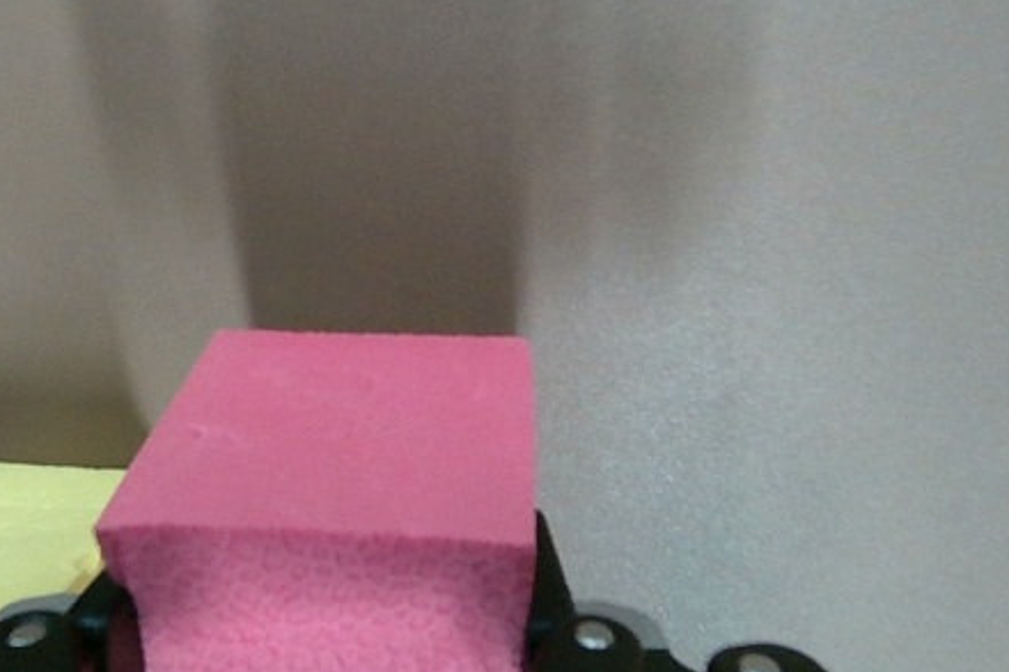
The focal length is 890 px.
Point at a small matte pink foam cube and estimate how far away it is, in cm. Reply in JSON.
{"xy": [315, 533], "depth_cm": 12.1}
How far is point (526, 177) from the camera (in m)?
0.195
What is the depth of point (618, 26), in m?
0.183
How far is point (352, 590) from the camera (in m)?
0.125
